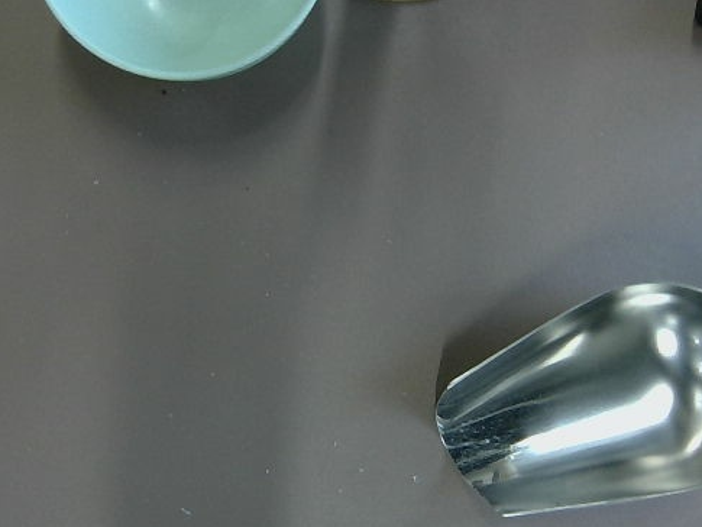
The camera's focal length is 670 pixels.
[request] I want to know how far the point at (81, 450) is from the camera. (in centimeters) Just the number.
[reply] 34.8
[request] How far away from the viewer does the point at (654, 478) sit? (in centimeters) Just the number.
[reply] 33.8
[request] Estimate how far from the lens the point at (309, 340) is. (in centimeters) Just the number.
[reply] 34.7
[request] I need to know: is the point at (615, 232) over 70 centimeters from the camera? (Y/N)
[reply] N
